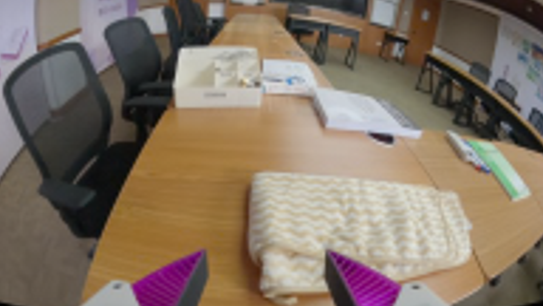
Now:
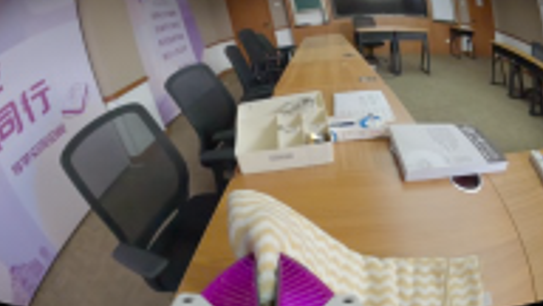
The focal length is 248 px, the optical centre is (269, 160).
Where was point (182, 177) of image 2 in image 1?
[106, 123]
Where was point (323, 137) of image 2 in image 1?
[254, 84]
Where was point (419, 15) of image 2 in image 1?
[357, 15]
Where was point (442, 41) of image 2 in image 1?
[373, 42]
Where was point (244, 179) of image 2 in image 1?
[177, 113]
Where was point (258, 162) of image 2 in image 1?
[193, 98]
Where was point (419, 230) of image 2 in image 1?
[339, 163]
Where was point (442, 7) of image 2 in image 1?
[383, 12]
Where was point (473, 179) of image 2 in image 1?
[389, 138]
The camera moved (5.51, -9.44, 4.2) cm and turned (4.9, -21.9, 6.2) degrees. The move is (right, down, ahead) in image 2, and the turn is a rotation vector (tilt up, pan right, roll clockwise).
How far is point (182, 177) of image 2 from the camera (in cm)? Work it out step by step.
Match in image 1: (106, 123)
Lens distortion: too large to triangulate
Depth by eye ≈ 105.8 cm
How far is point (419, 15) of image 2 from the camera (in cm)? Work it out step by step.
Match in image 1: (357, 15)
Lens distortion: too large to triangulate
Depth by eye ≈ 408.5 cm
